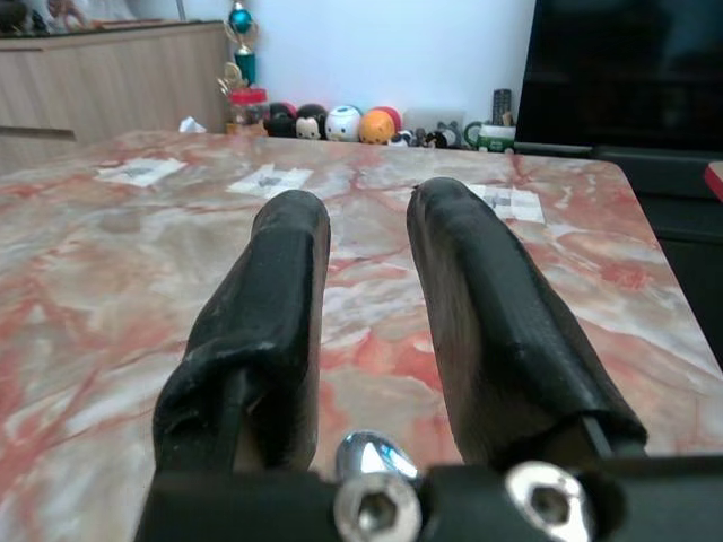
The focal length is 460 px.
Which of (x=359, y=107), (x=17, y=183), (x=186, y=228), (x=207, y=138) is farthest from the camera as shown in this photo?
(x=359, y=107)

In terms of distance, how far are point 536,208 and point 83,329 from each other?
1.592ft

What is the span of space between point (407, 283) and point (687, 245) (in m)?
0.691

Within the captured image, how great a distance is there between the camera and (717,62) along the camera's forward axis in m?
0.897

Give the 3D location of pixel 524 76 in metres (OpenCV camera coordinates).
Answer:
(0.368, -0.432, 1.015)

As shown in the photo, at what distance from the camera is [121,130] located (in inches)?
41.11

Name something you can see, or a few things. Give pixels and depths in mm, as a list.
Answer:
- shiny bowl (377,456): 231 mm

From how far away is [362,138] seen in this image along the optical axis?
126.5 cm

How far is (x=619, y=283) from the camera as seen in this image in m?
0.400

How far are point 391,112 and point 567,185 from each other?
2.476 feet

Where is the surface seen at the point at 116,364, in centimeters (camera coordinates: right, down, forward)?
(-17.5, 6.9, 32.2)

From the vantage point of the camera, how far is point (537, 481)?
0.186 ft

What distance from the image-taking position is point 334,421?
10.77 inches

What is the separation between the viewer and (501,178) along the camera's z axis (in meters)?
0.633

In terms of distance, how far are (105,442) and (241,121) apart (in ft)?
3.896

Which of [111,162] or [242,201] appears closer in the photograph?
[242,201]

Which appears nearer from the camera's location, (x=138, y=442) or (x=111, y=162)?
(x=138, y=442)

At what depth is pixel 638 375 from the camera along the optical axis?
0.996ft
